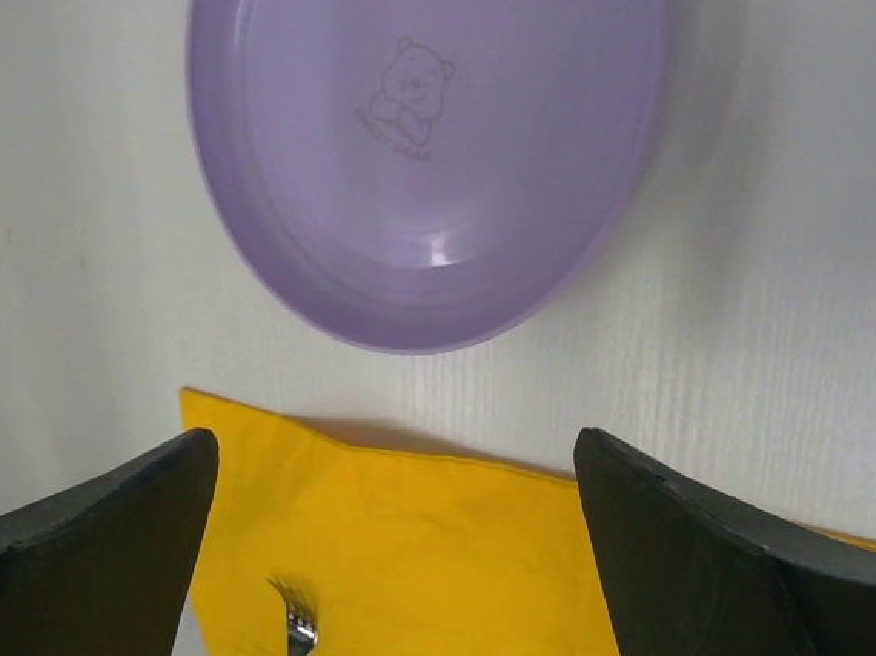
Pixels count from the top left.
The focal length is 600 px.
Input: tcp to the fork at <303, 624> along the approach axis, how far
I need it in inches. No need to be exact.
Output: 1 inch
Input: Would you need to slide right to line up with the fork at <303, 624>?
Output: No
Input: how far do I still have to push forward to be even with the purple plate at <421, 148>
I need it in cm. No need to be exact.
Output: 13 centimetres
